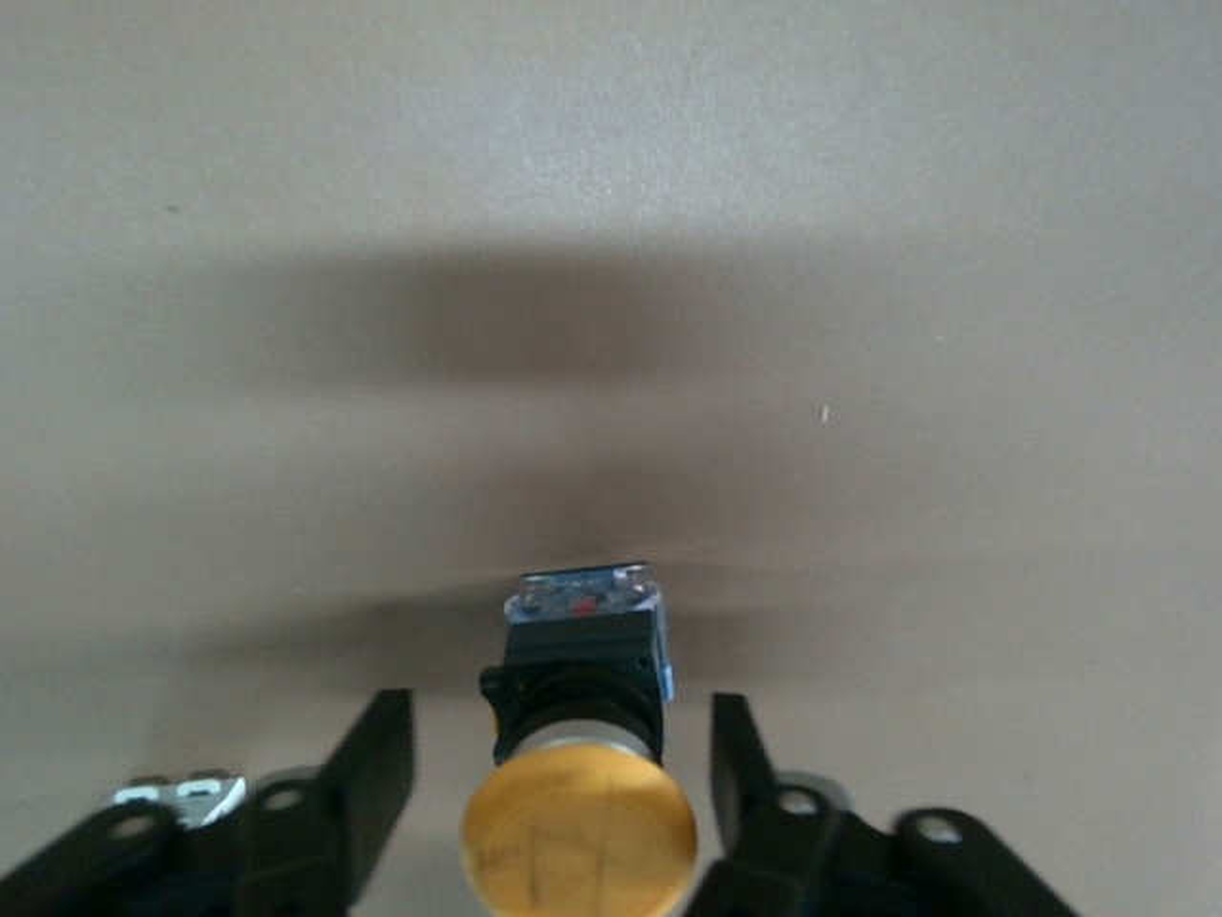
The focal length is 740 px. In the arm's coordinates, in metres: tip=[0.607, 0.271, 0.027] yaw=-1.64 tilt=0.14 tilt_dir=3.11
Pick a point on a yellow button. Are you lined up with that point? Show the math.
Yellow button: pixel (581, 831)
Going straight down, the gripper lands at: (567, 730)
Offset right in the picture ≈ 0.005 m
Offset up in the picture ≈ 0.014 m, ignoring height (the point only appears below the landing spot because of the viewpoint)
Picture right, in the arm's axes = (cos(yaw), sin(yaw)) = (cos(-1.64), sin(-1.64)) = (-0.069, -0.998)
Picture up, in the arm's axes = (-sin(yaw), cos(yaw)) = (0.998, -0.069)
Move = offset right × picture right + offset up × picture up = 0.005 × (-0.069, -0.998) + 0.014 × (0.998, -0.069) = (0.014, -0.006) m
Target = tip + move = (0.607, 0.271) + (0.014, -0.006) = (0.621, 0.265) m
Length of the move = √(0.014² + (-0.006)²) = 0.015 m
Lined up (within 0.02 m)? 0.015 < 0.02, so yes
